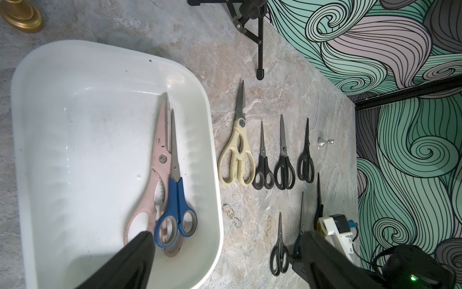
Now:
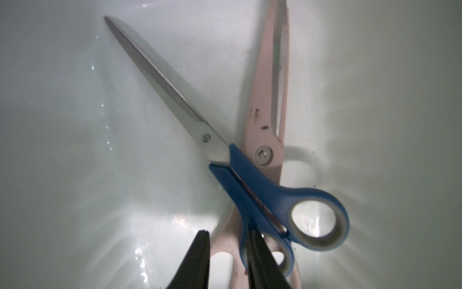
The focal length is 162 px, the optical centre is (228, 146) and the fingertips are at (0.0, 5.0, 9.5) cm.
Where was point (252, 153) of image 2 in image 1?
[157, 157]
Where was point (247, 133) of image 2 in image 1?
[154, 149]
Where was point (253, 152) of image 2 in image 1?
[158, 157]
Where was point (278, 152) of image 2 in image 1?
[169, 157]
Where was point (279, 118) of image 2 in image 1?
[169, 142]
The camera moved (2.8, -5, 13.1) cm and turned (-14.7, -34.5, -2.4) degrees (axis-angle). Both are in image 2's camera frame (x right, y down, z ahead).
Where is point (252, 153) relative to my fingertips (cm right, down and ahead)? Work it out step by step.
Same point in image 1: (157, 157)
Lens distortion: small
Without the rotation = (157, 157) rotated by (14.7, 34.5, 2.4) degrees = (260, 114)
Shift in y = 114 - 153 = -39 px
Pixels from centre = 114 - 146 = -32 px
Depth = (focal length · move down - pixels from centre · move ahead) / shift = (162 · (-5) - (-32) · 13.1) / (-39) = (-810 - (-419.2)) / (-39) = -390.8 / (-39) = 10.0 cm
Right of the camera = (x - centre x) · depth / focal length = (252 - 228) · 10.0 / 162 = 1.5 cm
Down from the camera = (y - centre y) · depth / focal length = (153 - 146) · 10.0 / 162 = 0.4 cm
From the fingertips = (right, down, depth) - fingertips = (1.5, 0.4, 10.0) - (0.0, 5.0, 9.5) = (1.5, -4.6, 0.5) cm
Would closing now pinch that exact spot? no
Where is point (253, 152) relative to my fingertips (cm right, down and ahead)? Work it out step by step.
Same point in image 1: (158, 157)
Lens distortion: small
Without the rotation = (158, 157) rotated by (14.7, 34.5, 2.4) degrees = (261, 114)
Shift in y = 114 - 152 = -38 px
Pixels from centre = 114 - 146 = -32 px
Depth = (focal length · move down - pixels from centre · move ahead) / shift = (162 · (-5) - (-32) · 13.1) / (-38) = (-810 - (-419.2)) / (-38) = -390.8 / (-38) = 10.3 cm
Right of the camera = (x - centre x) · depth / focal length = (253 - 228) · 10.3 / 162 = 1.6 cm
Down from the camera = (y - centre y) · depth / focal length = (152 - 146) · 10.3 / 162 = 0.4 cm
From the fingertips = (right, down, depth) - fingertips = (1.6, 0.4, 10.3) - (0.0, 5.0, 9.5) = (1.6, -4.6, 0.8) cm
Would closing now pinch that exact spot? no
